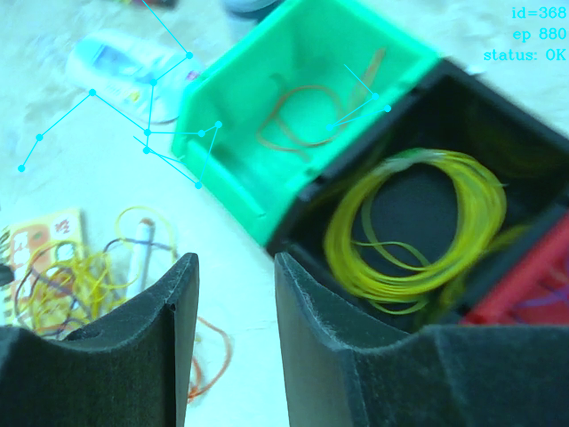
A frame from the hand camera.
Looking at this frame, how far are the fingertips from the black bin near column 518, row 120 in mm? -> 212 mm
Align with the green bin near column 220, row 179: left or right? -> Left
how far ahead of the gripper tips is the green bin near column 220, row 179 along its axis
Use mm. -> 134 mm
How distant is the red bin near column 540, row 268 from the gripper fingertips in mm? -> 181 mm
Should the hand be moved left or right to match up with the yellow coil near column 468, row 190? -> Right
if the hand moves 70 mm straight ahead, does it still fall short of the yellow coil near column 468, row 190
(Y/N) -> Y
